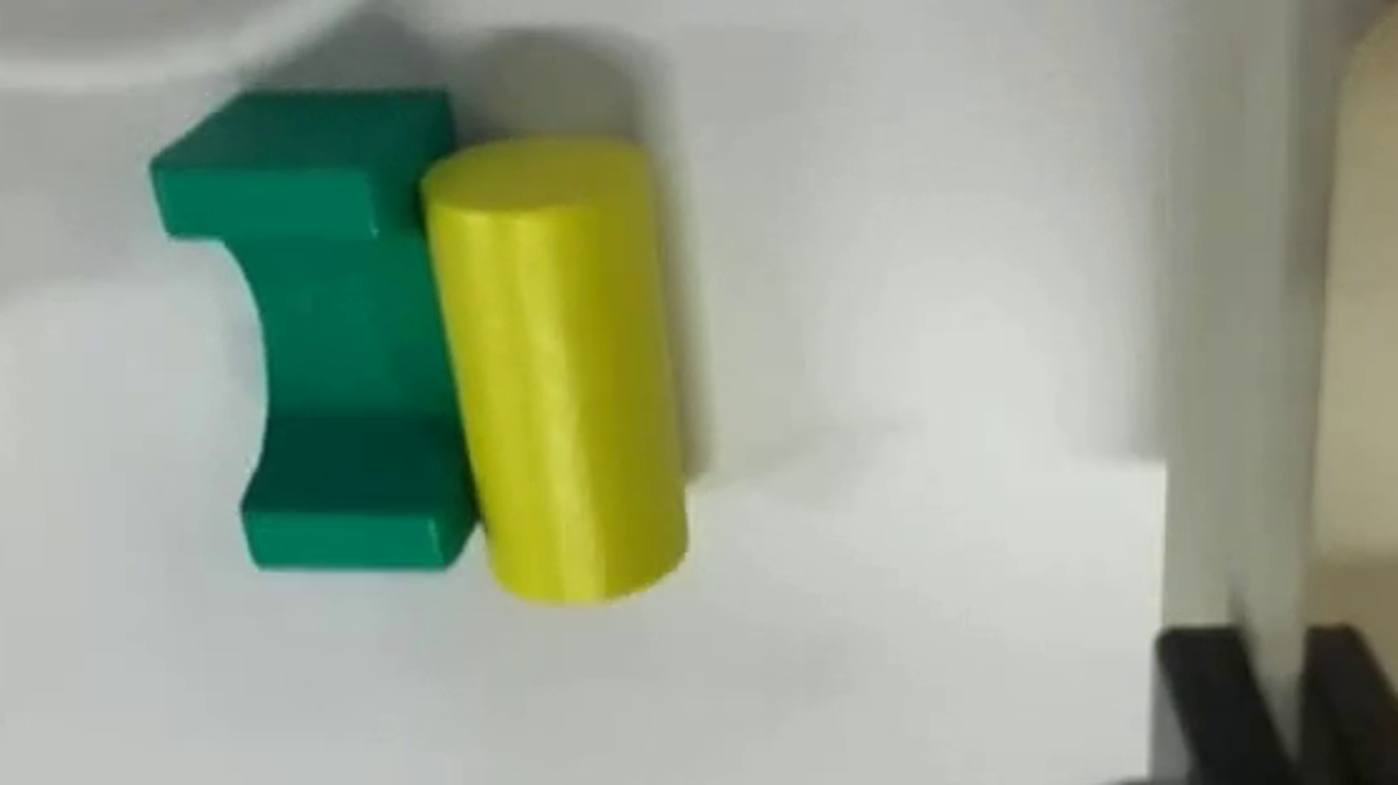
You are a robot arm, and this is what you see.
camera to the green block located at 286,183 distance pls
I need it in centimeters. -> Roughly 23.0 cm
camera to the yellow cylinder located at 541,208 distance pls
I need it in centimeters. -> Roughly 22.9 cm
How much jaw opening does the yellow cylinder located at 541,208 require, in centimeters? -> Roughly 2.8 cm
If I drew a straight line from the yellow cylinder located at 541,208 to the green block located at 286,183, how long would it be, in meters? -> Roughly 0.032 m
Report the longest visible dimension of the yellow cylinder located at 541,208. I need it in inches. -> Roughly 2.5 in
